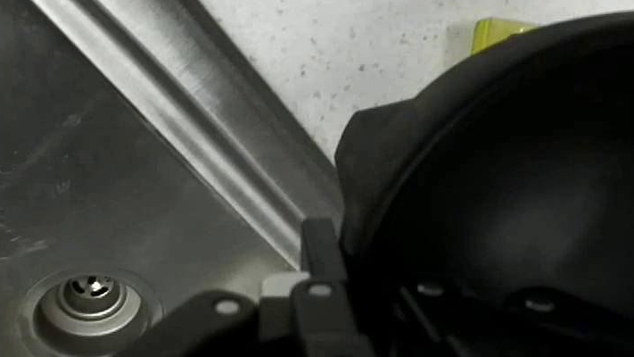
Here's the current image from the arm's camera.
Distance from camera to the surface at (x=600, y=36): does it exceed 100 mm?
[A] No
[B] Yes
[B] Yes
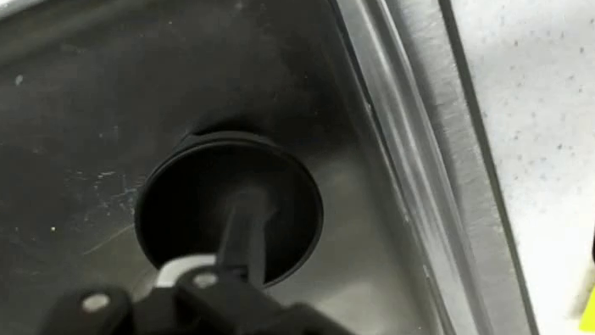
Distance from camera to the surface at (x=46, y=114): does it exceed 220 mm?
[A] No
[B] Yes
[B] Yes
